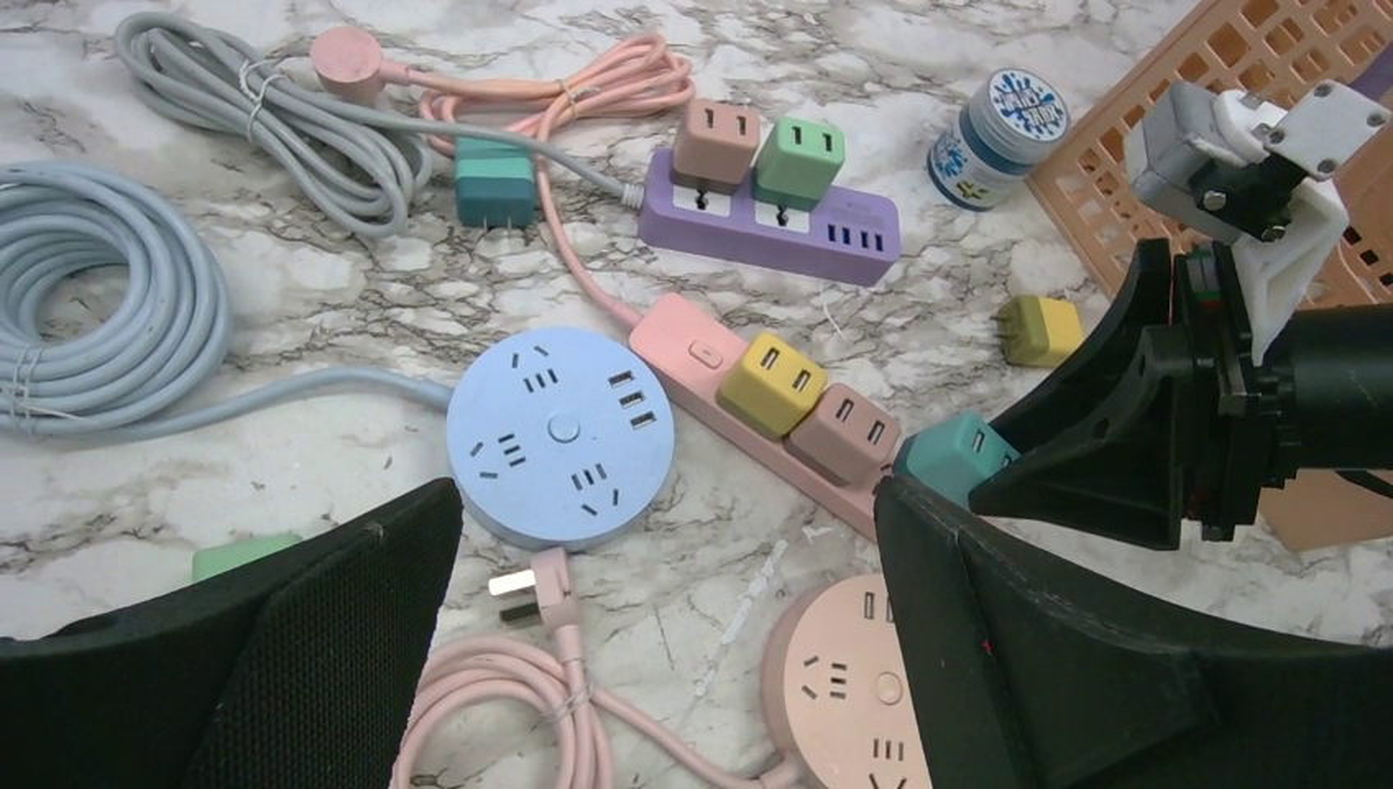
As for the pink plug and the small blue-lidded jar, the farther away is the small blue-lidded jar.
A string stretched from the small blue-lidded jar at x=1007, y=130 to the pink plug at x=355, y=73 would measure 38.4 cm.
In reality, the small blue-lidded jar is 6.0 cm wide.
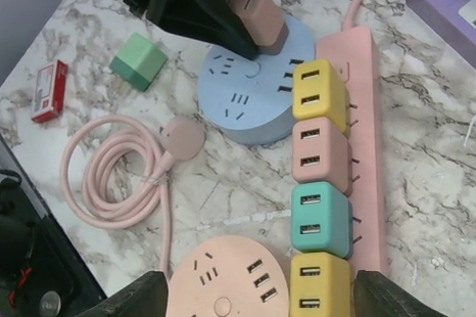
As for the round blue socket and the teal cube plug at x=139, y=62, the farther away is the teal cube plug.
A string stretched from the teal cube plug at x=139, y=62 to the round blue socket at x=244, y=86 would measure 14.0 cm.
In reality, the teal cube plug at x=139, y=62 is 4.3 cm wide.
